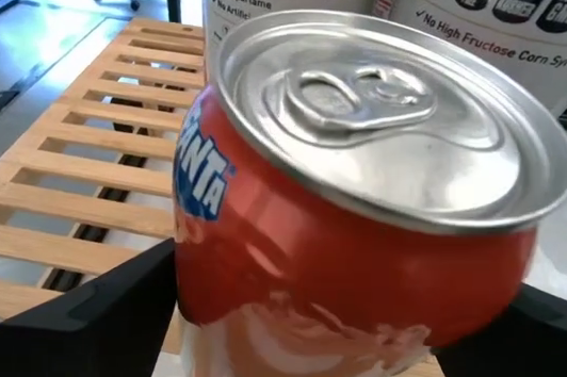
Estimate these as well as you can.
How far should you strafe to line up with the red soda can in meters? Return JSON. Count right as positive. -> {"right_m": 0.007}
